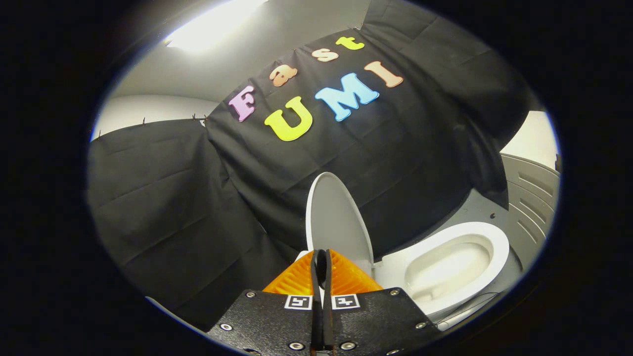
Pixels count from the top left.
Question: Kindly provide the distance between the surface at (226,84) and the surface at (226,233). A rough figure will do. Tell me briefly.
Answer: roughly 200cm

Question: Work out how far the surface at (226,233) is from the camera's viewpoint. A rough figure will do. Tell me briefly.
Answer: Its depth is about 83cm.

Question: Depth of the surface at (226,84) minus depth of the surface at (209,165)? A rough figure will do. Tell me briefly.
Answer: My estimate is 44cm.

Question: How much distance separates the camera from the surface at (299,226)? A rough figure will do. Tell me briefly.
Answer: It's about 105cm away.

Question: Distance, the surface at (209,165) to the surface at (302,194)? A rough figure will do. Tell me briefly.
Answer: Looks like 73cm.

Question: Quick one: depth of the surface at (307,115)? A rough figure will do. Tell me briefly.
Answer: I'd say 92cm.

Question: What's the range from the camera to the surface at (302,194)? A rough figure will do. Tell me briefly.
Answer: Roughly 101cm.

